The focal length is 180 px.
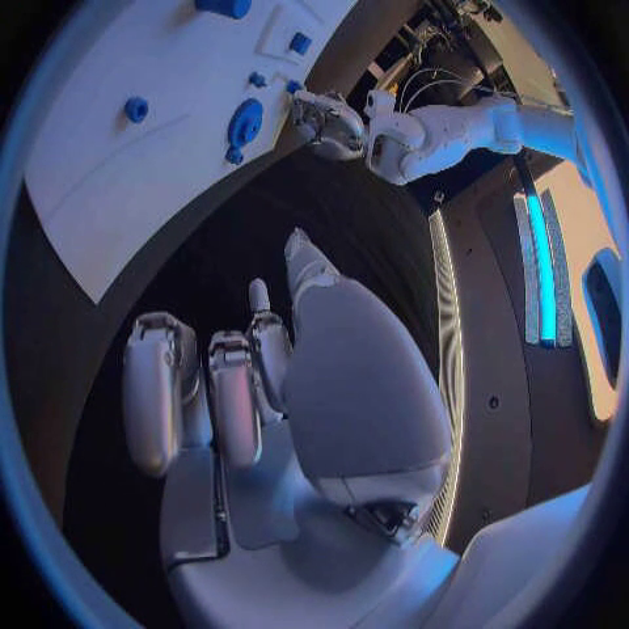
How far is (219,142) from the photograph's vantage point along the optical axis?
6.64 inches

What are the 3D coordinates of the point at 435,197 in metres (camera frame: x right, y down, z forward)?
(1.826, -1.358, 1.955)

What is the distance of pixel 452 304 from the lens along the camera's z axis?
4.278 feet

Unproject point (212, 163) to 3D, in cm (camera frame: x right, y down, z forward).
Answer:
(-13.3, -16.7, 18.8)

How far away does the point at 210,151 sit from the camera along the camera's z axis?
0.546 feet

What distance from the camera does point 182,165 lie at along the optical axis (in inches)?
5.51

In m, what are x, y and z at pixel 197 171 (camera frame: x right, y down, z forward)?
(-0.142, -0.146, 0.169)

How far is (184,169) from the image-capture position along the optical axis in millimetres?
146

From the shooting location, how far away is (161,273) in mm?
228

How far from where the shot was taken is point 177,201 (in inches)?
6.69

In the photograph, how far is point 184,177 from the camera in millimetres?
154

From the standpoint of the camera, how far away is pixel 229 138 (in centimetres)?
17.5
